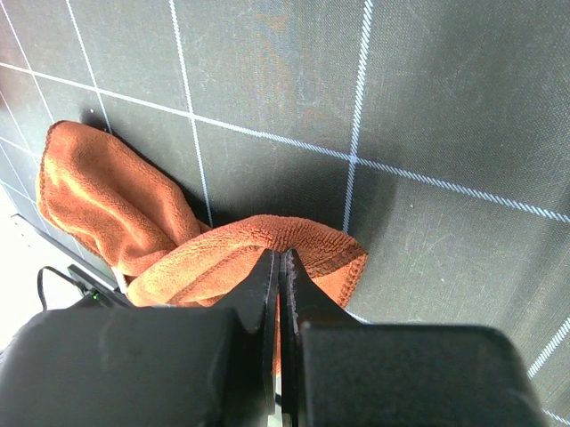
Prompt: What's the depth to the point at 162,32? Answer in a sentence.
Response: From where the picture was taken, the point at 162,32 is about 19.4cm away.

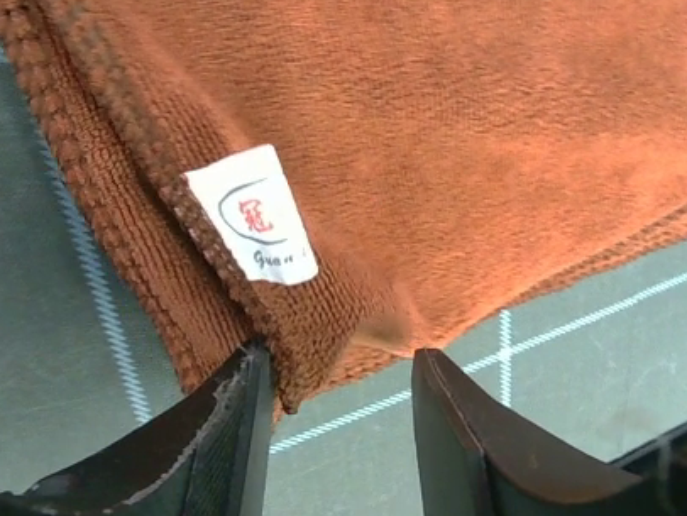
Prompt: What's the depth to the point at 291,369? Answer in a sentence.
Response: From where the picture was taken, the point at 291,369 is about 14.4cm away.

